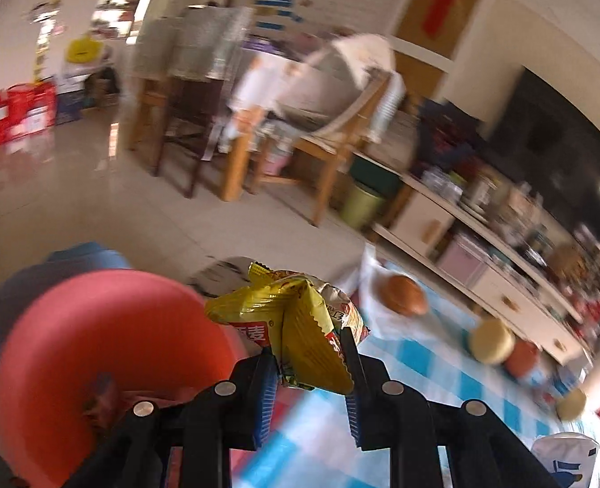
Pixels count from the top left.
For this photo, is the spot at <222, 204> or the pink bin seen at <101, 351> closer to the camera?
the pink bin seen at <101, 351>
Point to a checked tablecloth, then give the depth in millimetres.
<337, 476>, 173 millimetres
